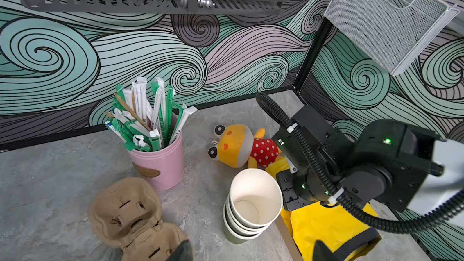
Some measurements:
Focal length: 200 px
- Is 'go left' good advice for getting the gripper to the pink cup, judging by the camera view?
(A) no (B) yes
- (B) yes
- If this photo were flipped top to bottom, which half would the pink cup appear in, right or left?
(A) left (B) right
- (A) left
